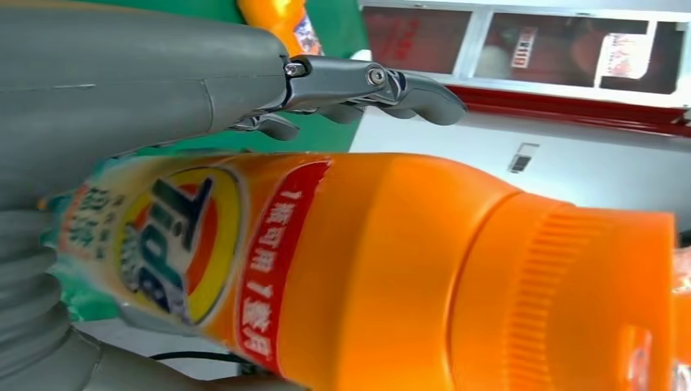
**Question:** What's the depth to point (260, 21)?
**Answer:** about 39.3 centimeters

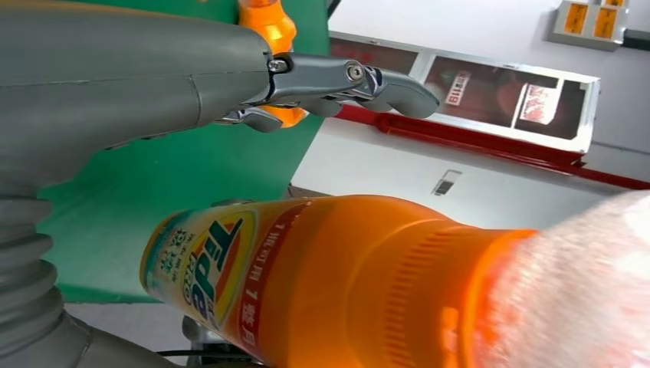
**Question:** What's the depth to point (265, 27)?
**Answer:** about 41.1 centimeters

